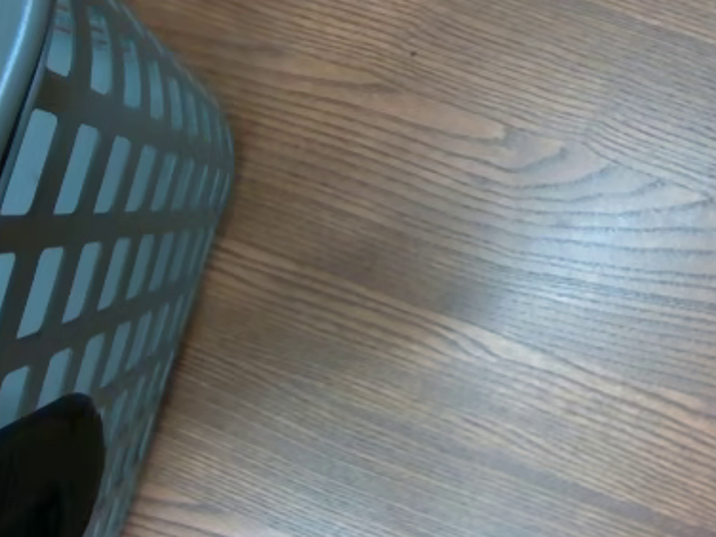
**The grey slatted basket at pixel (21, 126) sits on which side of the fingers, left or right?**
left

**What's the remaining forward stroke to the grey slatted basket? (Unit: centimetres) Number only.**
6.0

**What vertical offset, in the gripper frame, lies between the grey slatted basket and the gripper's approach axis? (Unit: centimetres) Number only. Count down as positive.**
-2.9

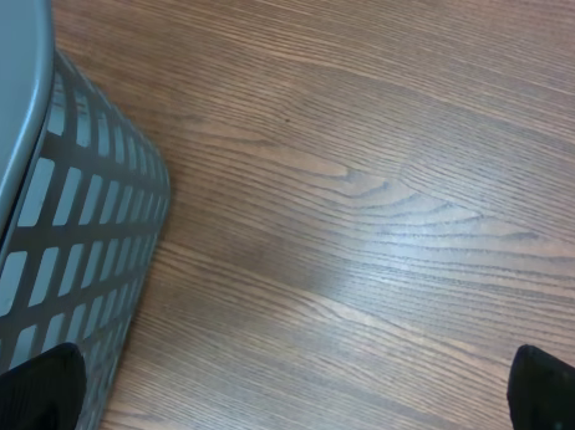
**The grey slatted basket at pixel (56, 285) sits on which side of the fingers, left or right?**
left

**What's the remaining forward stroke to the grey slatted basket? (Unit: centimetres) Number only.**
9.1

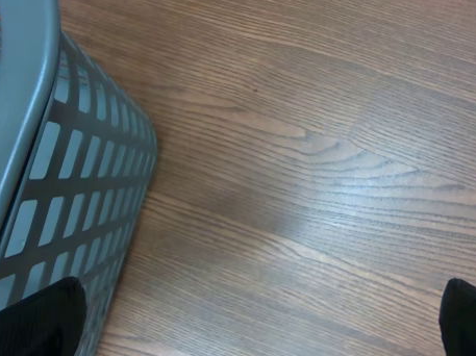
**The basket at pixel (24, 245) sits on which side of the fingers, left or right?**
left

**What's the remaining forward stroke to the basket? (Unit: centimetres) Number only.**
6.1

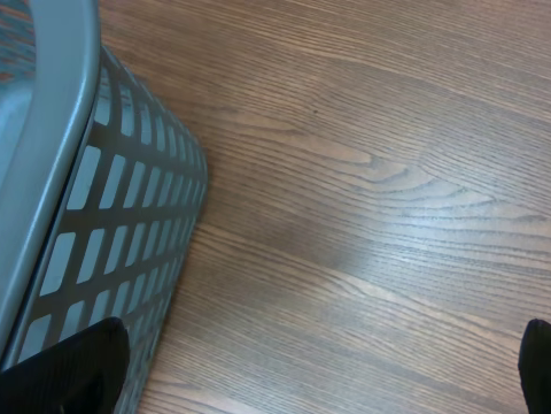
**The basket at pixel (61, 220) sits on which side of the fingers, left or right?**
left

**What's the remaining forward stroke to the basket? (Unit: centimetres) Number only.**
5.6

